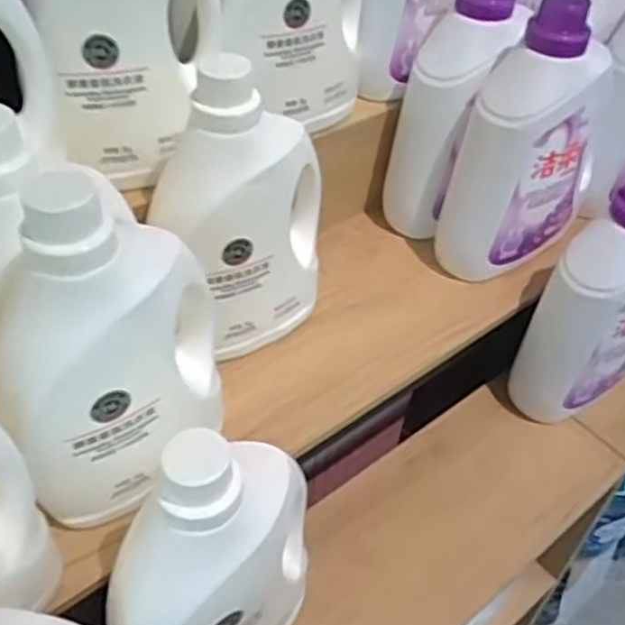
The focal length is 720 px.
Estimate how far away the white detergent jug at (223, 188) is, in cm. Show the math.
Edges: (198, 77), (315, 307)
Physical size: about 25.3 cm
Size in the image = sqrt((315 - 198)^2 + (307 - 77)^2) = 258 px
Distance from the camera = focal length * physical size / size in the image = 720 * 25.3 / 258 = 70.6 cm
